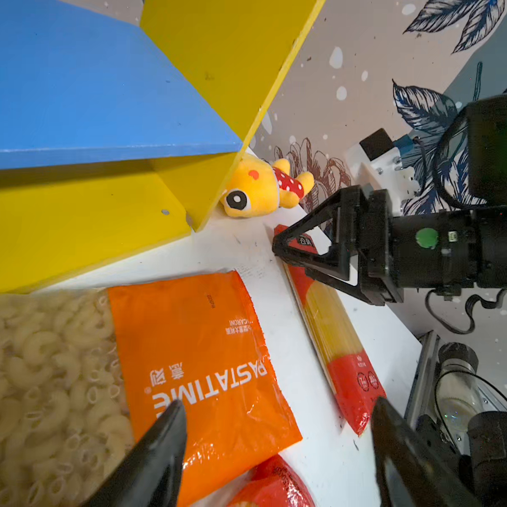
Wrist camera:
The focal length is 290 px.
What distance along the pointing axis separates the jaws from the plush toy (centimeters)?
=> About 34.9 centimetres
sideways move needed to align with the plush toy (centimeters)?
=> 1.9 centimetres to the left
